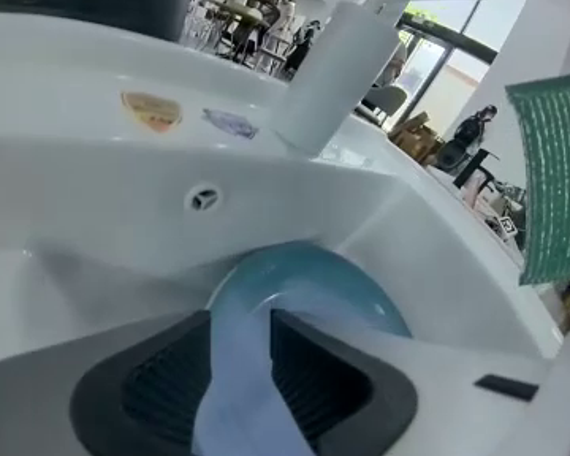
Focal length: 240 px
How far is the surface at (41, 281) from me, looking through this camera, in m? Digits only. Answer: 0.088
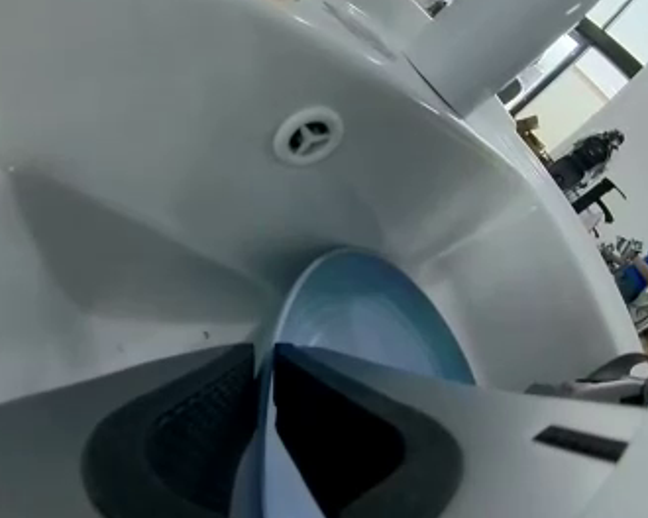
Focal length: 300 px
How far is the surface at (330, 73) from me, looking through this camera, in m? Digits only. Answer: 0.084
